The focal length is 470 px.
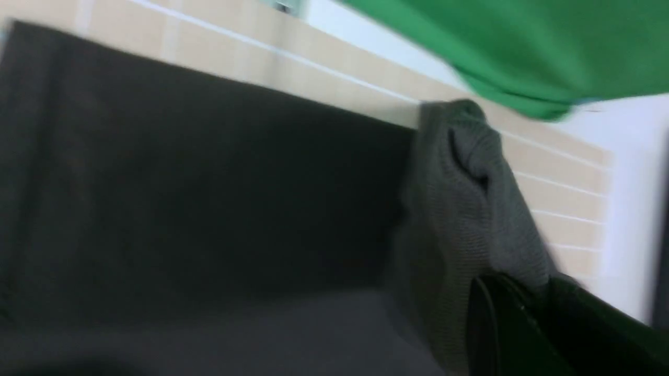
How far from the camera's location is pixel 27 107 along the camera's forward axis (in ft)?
0.81

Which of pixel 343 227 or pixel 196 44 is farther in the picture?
pixel 343 227

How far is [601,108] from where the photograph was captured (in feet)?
2.32

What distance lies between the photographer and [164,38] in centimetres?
28.8

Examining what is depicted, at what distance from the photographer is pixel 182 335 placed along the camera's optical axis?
0.982 feet

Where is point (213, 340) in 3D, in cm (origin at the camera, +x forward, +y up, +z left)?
(31.2, -9.7, 8.1)

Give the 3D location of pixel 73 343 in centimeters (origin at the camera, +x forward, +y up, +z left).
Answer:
(25.9, -8.2, 14.4)

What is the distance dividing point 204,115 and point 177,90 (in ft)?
0.07

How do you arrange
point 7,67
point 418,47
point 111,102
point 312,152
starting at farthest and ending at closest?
1. point 418,47
2. point 312,152
3. point 111,102
4. point 7,67

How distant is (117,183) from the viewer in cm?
27.3

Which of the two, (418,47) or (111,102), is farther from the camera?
(418,47)

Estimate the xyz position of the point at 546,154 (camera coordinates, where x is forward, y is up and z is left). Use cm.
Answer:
(60.9, 5.0, -27.0)

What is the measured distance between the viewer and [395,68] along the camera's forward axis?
42.0 cm

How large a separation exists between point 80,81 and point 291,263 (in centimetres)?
17.8

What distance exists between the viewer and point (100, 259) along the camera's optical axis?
26.9 centimetres

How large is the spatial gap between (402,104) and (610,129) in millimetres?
476

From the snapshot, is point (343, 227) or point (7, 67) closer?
point (7, 67)

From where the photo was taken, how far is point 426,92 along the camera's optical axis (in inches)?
17.68

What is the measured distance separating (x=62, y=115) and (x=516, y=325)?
0.26m

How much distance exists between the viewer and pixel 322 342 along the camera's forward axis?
356 millimetres

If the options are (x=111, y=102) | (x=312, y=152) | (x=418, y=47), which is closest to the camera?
(x=111, y=102)

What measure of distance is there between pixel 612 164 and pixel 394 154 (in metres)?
0.51

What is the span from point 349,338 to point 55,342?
20.1 centimetres
